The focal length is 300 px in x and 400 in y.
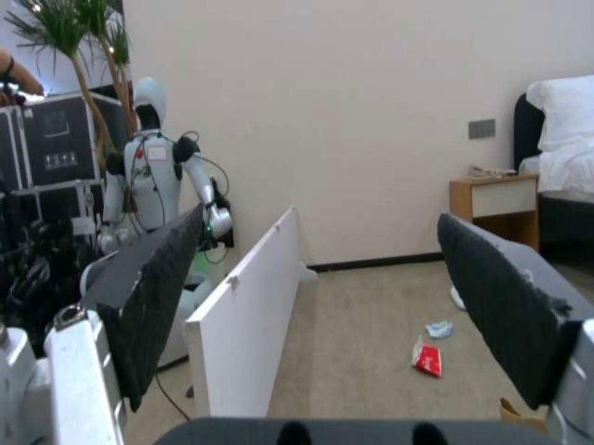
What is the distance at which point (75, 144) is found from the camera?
8.252 ft

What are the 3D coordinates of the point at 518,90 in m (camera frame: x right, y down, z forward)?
(1.505, -0.670, 2.031)

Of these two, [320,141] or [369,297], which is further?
[320,141]

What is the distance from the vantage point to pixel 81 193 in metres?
2.551

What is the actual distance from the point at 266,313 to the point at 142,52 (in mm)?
1976

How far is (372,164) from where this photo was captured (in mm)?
2177

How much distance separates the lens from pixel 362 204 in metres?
2.213

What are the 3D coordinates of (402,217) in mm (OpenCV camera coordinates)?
(773, -24, 2196)

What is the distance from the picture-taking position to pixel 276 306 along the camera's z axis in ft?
4.084

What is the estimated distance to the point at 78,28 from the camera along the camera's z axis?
196.8 cm

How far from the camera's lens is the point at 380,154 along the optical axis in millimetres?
2163

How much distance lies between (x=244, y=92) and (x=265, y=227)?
758 millimetres

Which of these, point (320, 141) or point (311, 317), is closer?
point (311, 317)

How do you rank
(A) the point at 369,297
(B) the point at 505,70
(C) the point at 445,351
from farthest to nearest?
(B) the point at 505,70
(A) the point at 369,297
(C) the point at 445,351

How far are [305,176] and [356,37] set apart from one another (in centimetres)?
79.7

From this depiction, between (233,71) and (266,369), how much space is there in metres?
1.705

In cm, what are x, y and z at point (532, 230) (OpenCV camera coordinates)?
(144.9, 3.9, 183.8)

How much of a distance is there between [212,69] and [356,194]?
1.256 metres

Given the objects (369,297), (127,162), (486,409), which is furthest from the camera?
(369,297)

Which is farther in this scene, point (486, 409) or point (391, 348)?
point (391, 348)

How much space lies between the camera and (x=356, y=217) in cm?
222.6

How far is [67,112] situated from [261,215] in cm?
179.3

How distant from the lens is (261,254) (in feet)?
3.369
